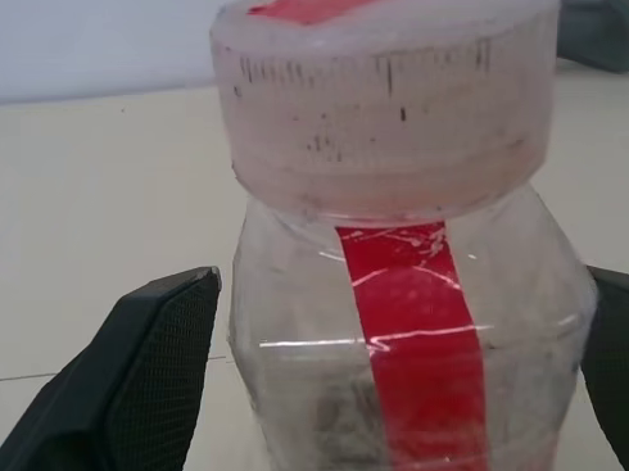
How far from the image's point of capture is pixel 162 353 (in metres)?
0.07

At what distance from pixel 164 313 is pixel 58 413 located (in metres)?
0.02

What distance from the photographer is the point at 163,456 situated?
7.1 cm

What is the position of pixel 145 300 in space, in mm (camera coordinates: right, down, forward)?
(-25, 10, 76)

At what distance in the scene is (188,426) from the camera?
0.268ft

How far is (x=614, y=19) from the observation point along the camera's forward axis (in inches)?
15.88

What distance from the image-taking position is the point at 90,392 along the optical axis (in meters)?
0.06

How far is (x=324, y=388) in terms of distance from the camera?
0.08 m

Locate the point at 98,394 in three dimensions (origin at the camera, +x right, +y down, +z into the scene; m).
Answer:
(-0.025, 0.019, 0.060)

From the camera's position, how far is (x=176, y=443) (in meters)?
0.07

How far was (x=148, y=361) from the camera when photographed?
0.07 meters

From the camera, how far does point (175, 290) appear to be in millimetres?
81

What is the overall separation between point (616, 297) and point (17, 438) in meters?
0.08

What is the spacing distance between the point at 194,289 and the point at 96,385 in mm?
28

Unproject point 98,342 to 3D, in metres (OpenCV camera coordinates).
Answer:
(-0.029, 0.014, 0.069)
